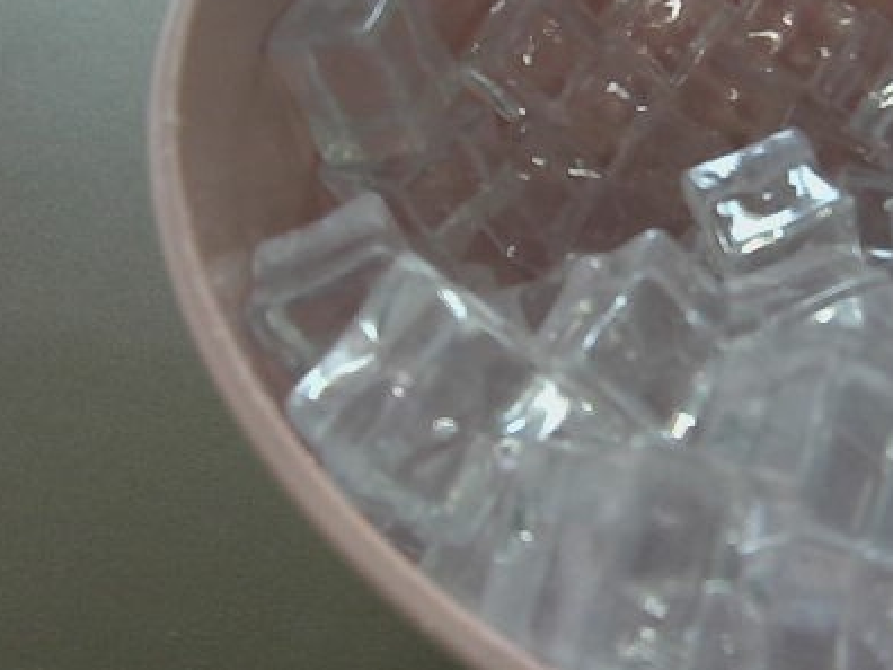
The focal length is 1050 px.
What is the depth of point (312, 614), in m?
0.186
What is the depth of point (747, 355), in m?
0.153
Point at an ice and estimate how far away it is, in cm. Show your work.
Location: (294, 296)
Edge pixels: (258, 338), (378, 197)
Apparent size = √((378 - 258)² + (338 - 197)²) = 185 px
True size ≈ 2.7 cm
Depth = focal length · true size / apparent size = 1050 · 2.7 / 185 = 15.3 cm
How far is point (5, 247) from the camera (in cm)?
22.8
